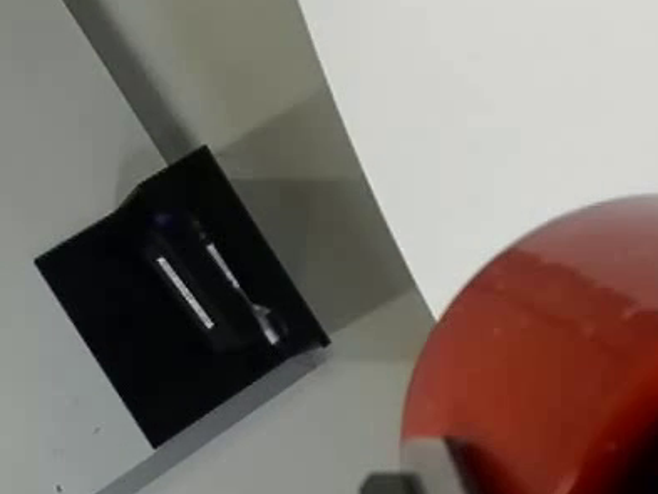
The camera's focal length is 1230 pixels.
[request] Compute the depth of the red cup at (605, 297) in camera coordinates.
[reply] Roughly 15.1 cm.
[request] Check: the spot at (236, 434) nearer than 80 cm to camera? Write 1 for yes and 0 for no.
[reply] 0
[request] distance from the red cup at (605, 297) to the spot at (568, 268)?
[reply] That's roughly 1.4 cm.
